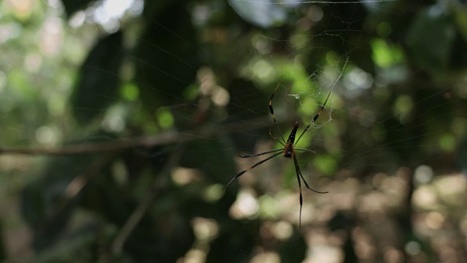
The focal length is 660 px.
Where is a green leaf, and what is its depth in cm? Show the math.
Location: (98, 79)
Edges: (81, 123), (118, 31)
Apparent span = sqrt((118 - 81)**2 + (123 - 31)**2) = 99 px
Actual span ~ 13.0 cm
Depth = focal length * actual span / apparent span = 660 * 13.0 / 99 = 86.7 cm
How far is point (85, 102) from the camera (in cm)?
87.8
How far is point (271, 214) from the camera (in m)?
1.048
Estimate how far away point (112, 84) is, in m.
0.871
